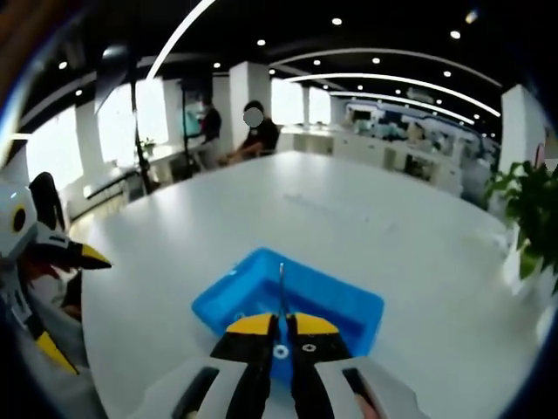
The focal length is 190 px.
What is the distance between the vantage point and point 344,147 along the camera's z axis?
229.4 cm

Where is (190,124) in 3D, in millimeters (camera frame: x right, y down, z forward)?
(-849, -918, 1399)

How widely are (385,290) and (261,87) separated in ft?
12.413

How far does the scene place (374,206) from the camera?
0.462 meters

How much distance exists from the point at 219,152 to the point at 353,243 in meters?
2.165

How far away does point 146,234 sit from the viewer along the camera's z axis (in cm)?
36.4

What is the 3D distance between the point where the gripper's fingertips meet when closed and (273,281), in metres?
0.128

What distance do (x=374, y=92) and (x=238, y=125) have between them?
13.573 ft

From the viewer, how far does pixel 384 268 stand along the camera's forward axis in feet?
0.893

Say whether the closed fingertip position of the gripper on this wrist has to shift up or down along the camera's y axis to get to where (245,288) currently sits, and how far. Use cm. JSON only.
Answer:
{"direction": "down", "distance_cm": 2.4}

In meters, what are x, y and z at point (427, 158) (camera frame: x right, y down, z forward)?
(1.937, -0.851, 1.769)

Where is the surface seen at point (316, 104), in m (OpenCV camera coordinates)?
(1.054, -3.509, 4.603)

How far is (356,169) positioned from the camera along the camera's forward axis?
0.777 metres

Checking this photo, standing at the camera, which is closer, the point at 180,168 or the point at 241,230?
the point at 241,230

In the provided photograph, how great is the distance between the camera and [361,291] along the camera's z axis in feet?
0.577

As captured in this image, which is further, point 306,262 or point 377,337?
point 306,262

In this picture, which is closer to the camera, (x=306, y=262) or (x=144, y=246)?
(x=306, y=262)

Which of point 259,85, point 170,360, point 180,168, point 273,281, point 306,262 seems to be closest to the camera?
point 170,360

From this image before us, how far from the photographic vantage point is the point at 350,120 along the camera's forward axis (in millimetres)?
4036

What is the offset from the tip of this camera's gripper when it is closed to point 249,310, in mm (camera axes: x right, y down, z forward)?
(-44, 50, 90)

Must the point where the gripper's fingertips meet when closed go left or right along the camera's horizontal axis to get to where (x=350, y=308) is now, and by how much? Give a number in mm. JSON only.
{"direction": "right", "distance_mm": 77}

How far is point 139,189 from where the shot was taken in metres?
1.695

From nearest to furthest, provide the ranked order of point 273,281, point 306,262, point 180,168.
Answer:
point 273,281 < point 306,262 < point 180,168

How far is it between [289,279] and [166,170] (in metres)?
2.713

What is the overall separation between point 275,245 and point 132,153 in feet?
2.262

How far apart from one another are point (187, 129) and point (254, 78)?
86.68 inches

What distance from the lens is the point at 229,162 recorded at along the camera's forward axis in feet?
6.315
